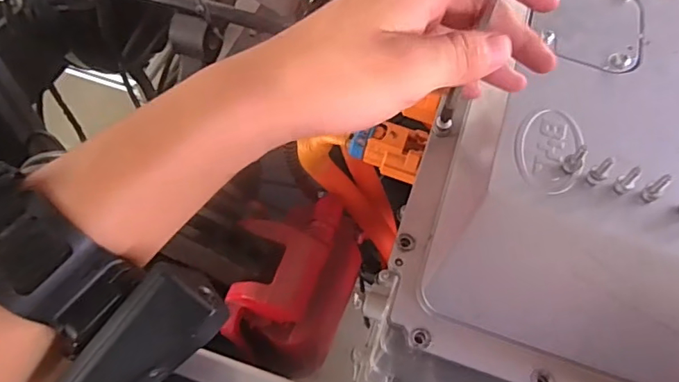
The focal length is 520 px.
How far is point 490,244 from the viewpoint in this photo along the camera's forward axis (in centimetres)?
26.0

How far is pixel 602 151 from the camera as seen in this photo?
11.48 inches

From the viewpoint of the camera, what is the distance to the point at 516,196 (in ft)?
0.876

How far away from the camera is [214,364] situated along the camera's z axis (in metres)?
0.241

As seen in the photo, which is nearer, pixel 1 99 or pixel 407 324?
pixel 407 324

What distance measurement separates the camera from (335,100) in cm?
20.9

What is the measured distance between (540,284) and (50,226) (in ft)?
0.710

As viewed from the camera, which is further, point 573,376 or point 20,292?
point 573,376

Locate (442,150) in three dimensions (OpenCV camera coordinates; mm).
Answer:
(61, -24, 303)

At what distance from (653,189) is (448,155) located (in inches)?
4.33

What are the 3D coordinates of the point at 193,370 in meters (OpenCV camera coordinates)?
(-0.066, 0.082, 0.236)

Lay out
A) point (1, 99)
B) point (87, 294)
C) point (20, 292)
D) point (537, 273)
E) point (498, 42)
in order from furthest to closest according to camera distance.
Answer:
point (1, 99) > point (537, 273) > point (498, 42) > point (87, 294) > point (20, 292)

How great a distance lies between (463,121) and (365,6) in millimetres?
128

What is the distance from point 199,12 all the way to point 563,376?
353 mm

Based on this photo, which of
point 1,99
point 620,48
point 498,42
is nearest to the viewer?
point 498,42

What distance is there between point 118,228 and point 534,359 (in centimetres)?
19.3

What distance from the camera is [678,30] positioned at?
1.150 ft

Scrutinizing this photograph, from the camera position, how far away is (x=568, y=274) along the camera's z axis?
254mm

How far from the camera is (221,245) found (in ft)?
1.289

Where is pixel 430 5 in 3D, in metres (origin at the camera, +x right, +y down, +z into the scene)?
(0.038, -0.077, 0.215)

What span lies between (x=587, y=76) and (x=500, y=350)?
18.8cm

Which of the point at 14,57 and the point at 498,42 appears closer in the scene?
the point at 498,42

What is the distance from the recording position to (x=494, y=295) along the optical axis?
251mm
